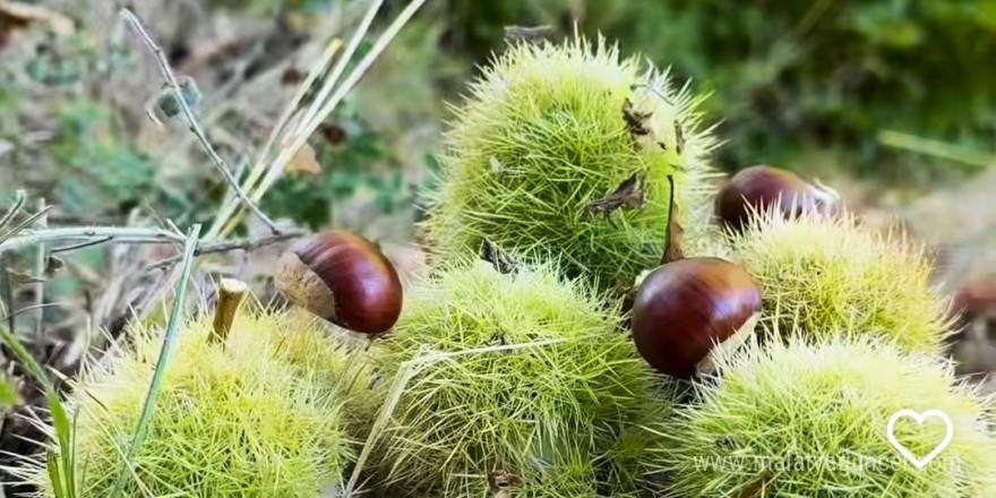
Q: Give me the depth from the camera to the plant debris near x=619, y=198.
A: 38.5 centimeters.
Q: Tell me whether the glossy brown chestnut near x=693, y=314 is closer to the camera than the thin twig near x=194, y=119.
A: Yes.
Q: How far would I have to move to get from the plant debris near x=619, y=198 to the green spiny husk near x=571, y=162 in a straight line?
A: 1.8 centimeters.
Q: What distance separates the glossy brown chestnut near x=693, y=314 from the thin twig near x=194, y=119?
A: 14.2 centimeters.
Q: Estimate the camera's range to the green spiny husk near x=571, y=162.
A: 39.6 centimeters.
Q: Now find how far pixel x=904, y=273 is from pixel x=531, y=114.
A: 10.3 centimeters.
